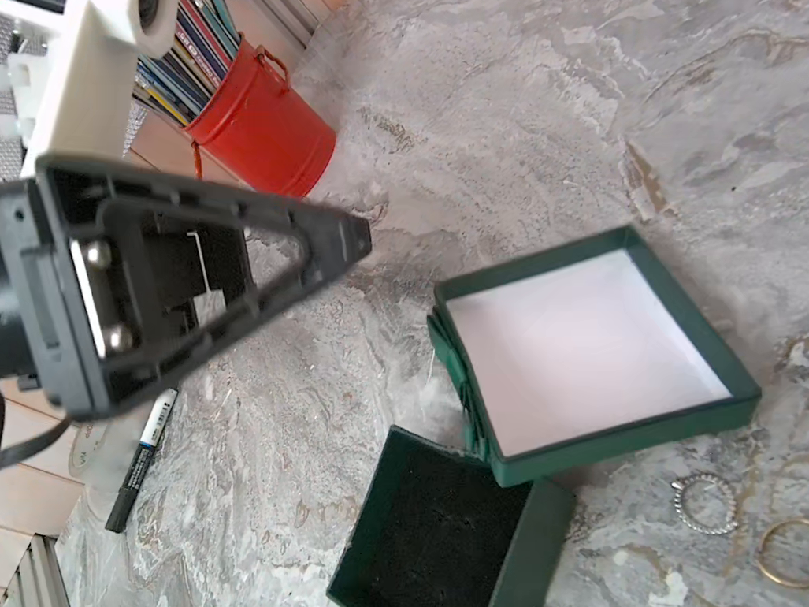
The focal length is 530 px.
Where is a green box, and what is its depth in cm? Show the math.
Position in the image: (451, 556)
Edges: (351, 537), (543, 605)
Span in the image = sqrt((543 - 351)**2 + (605 - 537)**2) = 204 px
Real span ~ 8.7 cm
Distance = focal length * real span / span in the image = 530 * 8.7 / 204 = 22.6 cm
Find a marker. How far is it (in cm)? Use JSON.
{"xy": [115, 526], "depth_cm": 50.1}
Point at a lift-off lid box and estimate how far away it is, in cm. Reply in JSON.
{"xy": [593, 369], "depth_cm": 19.5}
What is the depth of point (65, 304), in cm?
14.7
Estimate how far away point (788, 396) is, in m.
0.18
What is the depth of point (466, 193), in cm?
34.0
